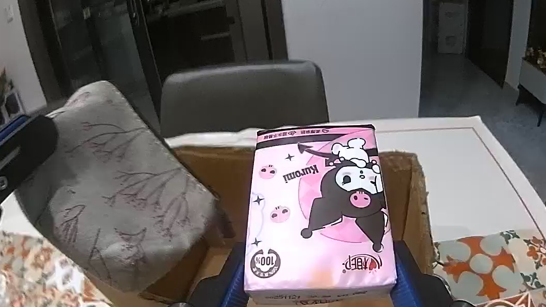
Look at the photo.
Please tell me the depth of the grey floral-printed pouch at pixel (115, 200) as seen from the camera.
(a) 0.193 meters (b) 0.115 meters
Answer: (b)
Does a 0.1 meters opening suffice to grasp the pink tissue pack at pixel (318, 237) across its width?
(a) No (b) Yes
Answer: (b)
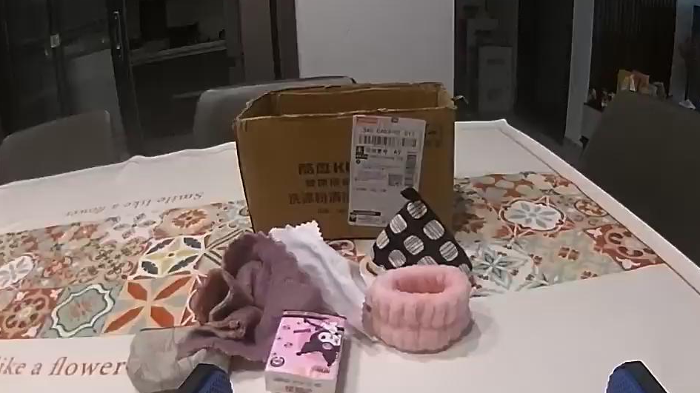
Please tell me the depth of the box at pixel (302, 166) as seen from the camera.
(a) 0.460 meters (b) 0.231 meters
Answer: (a)
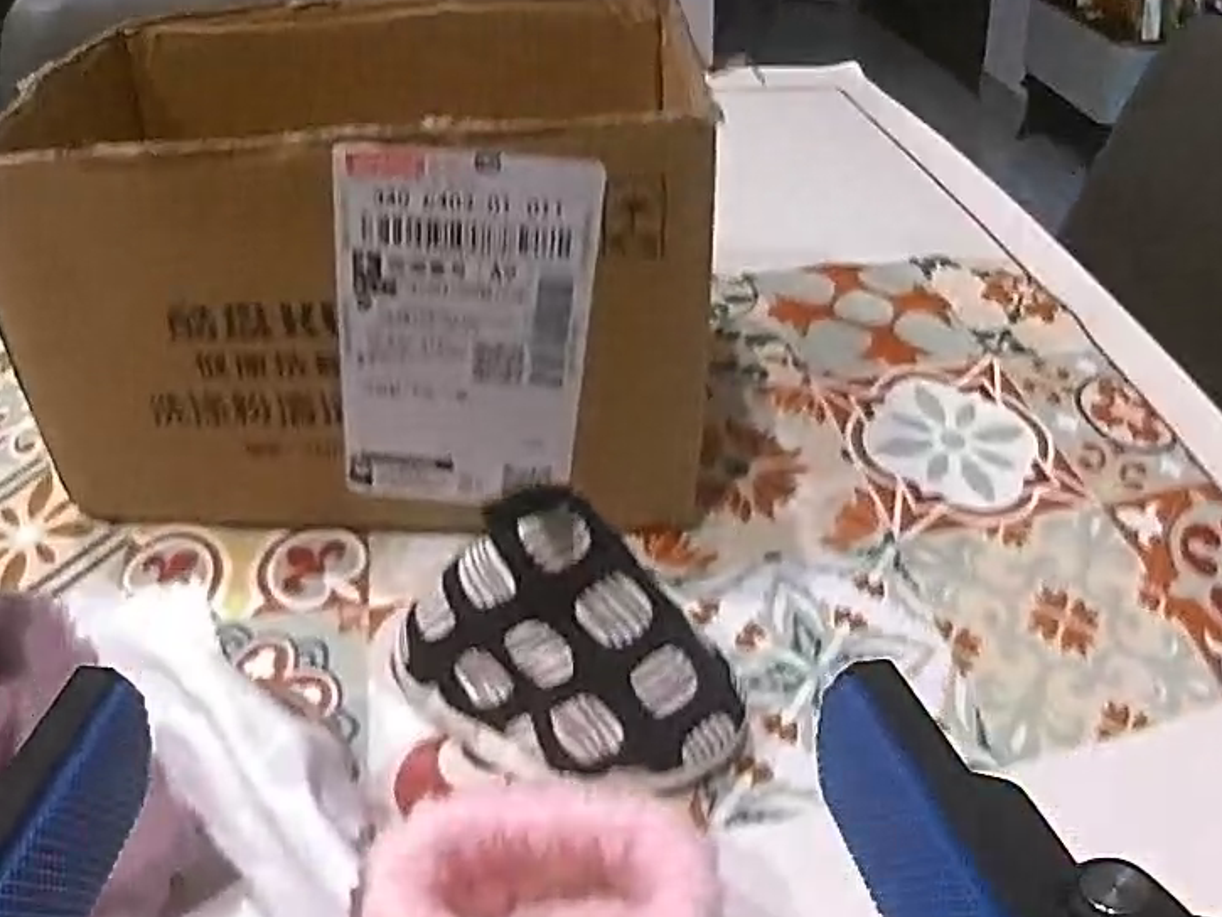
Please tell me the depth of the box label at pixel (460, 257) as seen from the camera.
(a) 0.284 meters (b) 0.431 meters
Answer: (a)
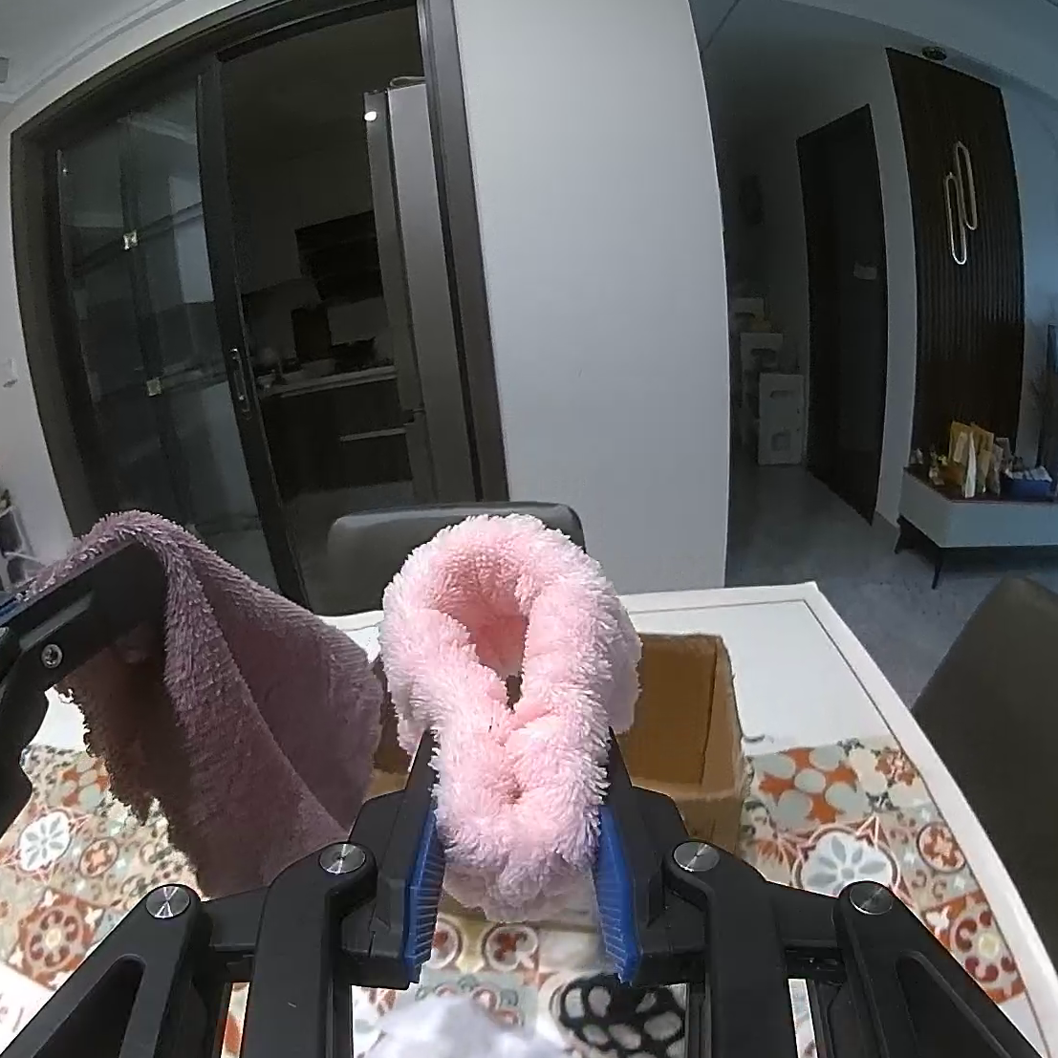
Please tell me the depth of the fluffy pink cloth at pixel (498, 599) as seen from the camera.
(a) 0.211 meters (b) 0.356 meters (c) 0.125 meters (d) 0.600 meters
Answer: (c)
